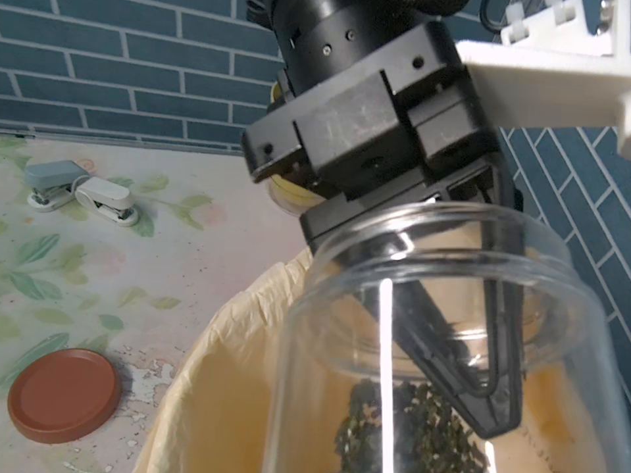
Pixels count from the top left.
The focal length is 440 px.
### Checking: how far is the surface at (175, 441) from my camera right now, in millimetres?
around 213 mm

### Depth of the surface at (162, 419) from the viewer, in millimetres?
around 219 mm

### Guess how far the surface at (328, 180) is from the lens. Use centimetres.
around 12.5 cm

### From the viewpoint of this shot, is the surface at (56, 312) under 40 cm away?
no

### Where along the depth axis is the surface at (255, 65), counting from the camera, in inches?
around 27.7 in

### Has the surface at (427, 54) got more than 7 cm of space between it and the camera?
yes

